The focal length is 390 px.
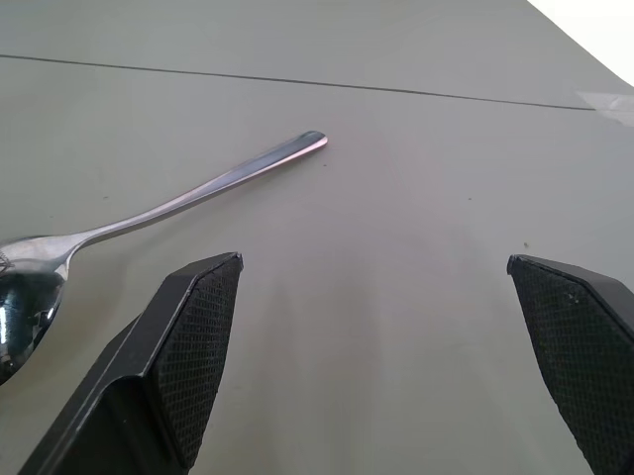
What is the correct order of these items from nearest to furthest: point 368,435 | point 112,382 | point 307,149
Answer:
point 112,382, point 368,435, point 307,149

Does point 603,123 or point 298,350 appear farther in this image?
point 603,123

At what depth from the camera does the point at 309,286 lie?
0.135m

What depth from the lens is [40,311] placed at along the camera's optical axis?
0.101 m

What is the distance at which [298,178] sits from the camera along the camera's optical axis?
174mm

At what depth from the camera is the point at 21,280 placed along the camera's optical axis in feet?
0.344

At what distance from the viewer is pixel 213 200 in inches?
6.11

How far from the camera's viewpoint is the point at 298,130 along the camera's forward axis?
0.199 metres

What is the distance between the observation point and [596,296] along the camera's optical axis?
6.9cm

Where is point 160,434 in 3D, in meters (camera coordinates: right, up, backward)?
(-0.024, -0.032, -0.061)

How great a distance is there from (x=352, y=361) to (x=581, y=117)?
261mm

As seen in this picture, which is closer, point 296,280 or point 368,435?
point 368,435

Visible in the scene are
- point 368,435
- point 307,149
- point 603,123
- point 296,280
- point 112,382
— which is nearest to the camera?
point 112,382

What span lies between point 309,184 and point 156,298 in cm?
11.1

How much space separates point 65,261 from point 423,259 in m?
0.120

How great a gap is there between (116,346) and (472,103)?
25.4 centimetres

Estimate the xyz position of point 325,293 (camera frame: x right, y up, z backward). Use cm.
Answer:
(0.4, -2.0, -13.5)

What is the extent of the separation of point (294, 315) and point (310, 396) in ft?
0.087

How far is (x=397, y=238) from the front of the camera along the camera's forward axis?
0.158m

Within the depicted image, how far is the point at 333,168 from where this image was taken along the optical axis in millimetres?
182

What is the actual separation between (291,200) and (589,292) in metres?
0.113

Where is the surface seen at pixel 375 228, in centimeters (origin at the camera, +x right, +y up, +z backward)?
(2.5, 0.3, -16.0)

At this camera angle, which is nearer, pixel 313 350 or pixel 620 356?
pixel 620 356
